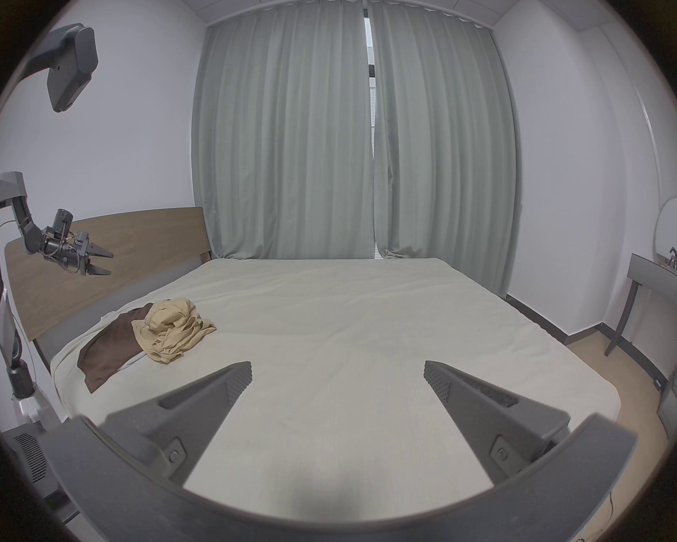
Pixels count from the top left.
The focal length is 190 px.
Q1. Which lies at a shorter distance from the camera: the point at (381, 195) or the point at (374, 360)?
Options: the point at (381, 195) | the point at (374, 360)
A1. the point at (374, 360)

Q2. Could you estimate how far the point at (330, 327) is from the camera?
Options: 23.6 inches | 39.2 inches
A2. 23.6 inches

Q3. Could you check if the point at (215, 280) is closer to the camera than 28 inches?
Options: No | Yes
A3. No

Q4. What's the distance between the point at (374, 360) and the point at (390, 203)?
Options: 29.0 inches | 47.2 inches
A4. 47.2 inches

Q5. How far back from the lens is the point at (390, 203)?
Options: 53.0 inches | 29.3 inches | 172.6 inches | 95.6 inches
A5. 53.0 inches

Q6. Distance from camera to the point at (254, 217): does it exceed 70 inches?
Options: Yes | No
A6. No

